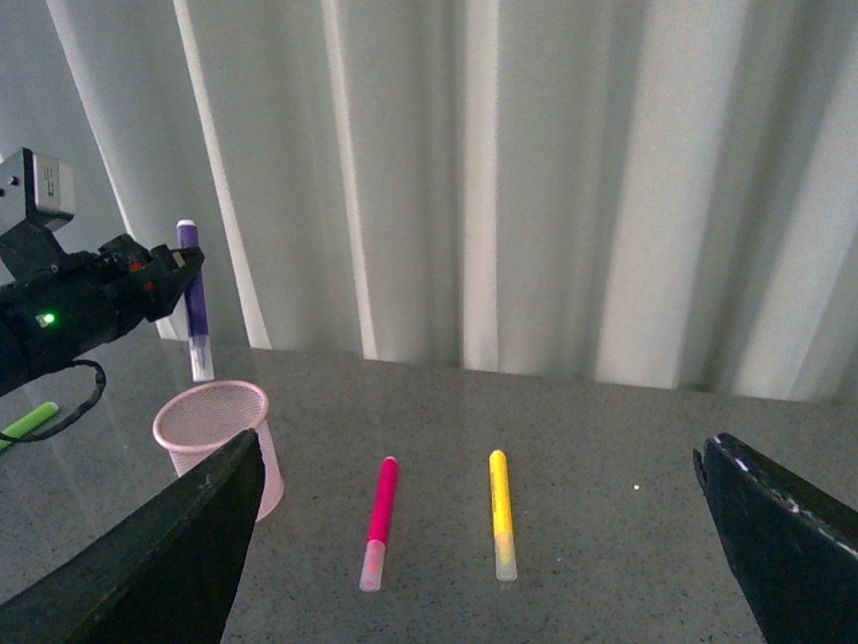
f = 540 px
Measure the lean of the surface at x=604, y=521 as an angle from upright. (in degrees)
90

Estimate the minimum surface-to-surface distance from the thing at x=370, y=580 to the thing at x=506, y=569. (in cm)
8.5

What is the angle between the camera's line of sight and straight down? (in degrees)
63

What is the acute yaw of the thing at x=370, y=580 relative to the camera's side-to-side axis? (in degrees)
87

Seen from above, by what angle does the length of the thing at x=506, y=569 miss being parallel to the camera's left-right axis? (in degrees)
87

